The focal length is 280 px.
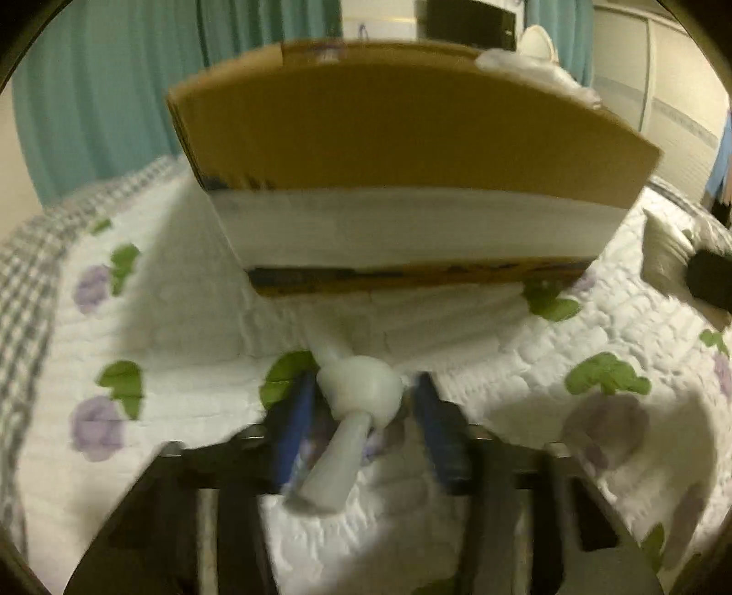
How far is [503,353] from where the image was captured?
0.103 metres

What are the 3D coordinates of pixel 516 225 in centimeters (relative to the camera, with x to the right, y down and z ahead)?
(5.4, -2.9, 8.6)

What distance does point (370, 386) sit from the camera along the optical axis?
9.0cm

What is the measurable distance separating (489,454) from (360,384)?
1.83 inches

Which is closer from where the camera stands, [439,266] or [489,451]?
[489,451]

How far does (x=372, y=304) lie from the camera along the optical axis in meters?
0.116

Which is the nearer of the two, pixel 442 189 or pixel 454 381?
pixel 442 189

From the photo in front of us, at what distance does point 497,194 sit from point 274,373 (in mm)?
99

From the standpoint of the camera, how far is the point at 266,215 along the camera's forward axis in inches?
3.28

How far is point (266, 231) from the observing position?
8.9 cm

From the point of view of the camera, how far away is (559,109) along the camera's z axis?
0.048m

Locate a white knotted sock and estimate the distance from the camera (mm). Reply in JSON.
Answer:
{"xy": [354, 412], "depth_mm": 86}

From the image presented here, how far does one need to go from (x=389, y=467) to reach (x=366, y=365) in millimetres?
36

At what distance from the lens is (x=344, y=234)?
0.088 metres

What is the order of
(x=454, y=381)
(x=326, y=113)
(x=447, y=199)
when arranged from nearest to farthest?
1. (x=326, y=113)
2. (x=447, y=199)
3. (x=454, y=381)

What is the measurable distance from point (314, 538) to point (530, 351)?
0.353 ft

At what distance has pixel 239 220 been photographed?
0.086 m

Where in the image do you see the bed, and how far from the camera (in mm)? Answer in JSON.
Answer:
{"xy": [182, 320], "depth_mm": 110}

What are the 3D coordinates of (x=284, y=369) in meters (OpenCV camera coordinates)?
(-0.030, 0.023, 0.103)
